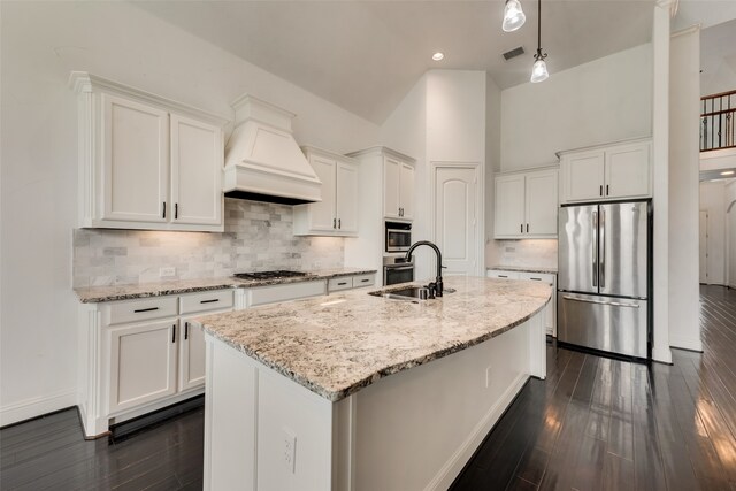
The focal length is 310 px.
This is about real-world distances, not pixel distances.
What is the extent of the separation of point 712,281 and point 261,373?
12569 millimetres

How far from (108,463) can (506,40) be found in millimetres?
5536

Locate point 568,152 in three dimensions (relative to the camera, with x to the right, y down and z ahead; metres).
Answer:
(2.61, -1.21, 4.00)

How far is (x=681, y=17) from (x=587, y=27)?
970 millimetres

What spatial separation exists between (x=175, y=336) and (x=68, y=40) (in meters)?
2.40

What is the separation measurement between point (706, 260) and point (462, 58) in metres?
9.95

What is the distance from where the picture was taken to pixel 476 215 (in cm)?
456

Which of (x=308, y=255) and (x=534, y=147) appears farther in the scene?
(x=534, y=147)

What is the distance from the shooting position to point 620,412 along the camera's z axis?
2301 millimetres

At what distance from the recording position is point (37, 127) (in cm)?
224

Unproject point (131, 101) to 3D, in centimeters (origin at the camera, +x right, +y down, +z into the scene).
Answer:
(-177, -108, 230)

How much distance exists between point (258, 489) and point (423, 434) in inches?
27.6

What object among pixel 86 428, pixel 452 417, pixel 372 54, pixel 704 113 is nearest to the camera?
pixel 452 417

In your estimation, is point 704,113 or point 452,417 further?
point 704,113

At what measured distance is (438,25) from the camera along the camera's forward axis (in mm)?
3748

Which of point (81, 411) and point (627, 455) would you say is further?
point (81, 411)

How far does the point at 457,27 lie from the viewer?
376 cm

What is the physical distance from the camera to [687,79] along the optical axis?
361 cm

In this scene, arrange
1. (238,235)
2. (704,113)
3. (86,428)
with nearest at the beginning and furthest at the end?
1. (86,428)
2. (238,235)
3. (704,113)

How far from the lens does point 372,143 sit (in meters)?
5.02

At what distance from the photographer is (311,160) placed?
3.68 metres

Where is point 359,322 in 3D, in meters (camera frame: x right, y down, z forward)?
(-0.04, 0.34, 1.34)

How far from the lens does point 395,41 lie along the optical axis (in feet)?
12.9
